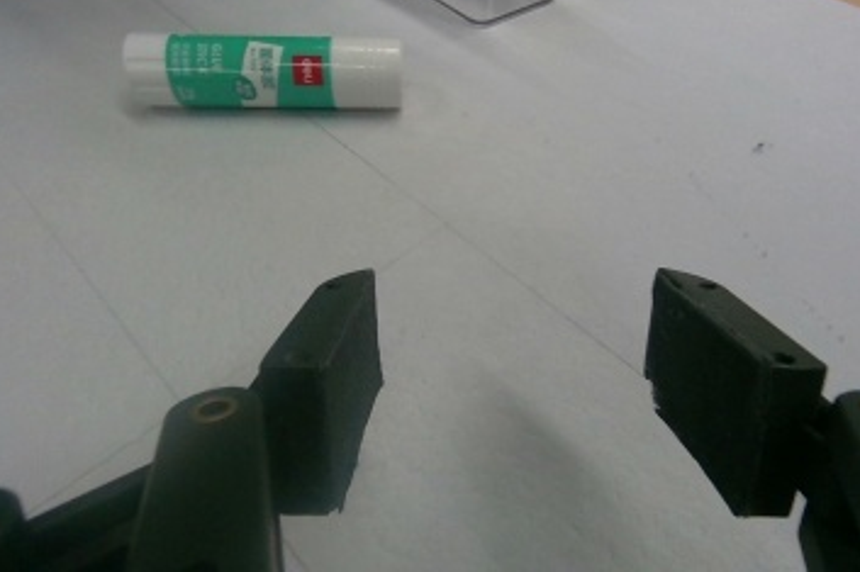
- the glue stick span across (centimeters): 2.3
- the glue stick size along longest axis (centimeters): 9.5
